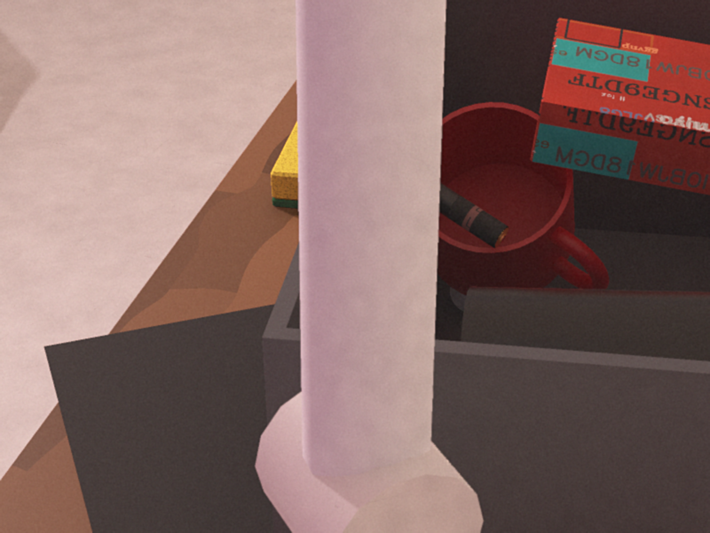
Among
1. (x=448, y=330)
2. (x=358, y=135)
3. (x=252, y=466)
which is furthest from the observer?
(x=448, y=330)

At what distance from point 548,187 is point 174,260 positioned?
0.250 meters

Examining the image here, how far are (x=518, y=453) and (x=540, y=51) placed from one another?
392 mm

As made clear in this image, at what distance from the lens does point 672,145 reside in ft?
2.927

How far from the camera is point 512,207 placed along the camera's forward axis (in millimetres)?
1020

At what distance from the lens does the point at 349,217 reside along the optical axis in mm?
554

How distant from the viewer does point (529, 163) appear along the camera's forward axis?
40.07 inches

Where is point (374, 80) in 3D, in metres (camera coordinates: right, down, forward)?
(0.006, -0.058, 0.528)

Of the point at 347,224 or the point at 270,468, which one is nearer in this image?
the point at 347,224

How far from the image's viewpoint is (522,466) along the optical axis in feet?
2.384

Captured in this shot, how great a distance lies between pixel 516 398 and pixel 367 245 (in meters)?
0.174

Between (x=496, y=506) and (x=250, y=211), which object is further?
(x=250, y=211)

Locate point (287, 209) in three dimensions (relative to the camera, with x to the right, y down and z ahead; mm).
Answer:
(-46, -39, 1149)

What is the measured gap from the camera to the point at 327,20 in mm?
522

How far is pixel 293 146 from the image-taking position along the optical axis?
116.9 cm

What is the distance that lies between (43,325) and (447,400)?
5.847 feet

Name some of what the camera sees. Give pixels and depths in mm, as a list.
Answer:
- battery (471, 217): 923 mm

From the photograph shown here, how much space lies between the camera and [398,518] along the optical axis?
0.608m
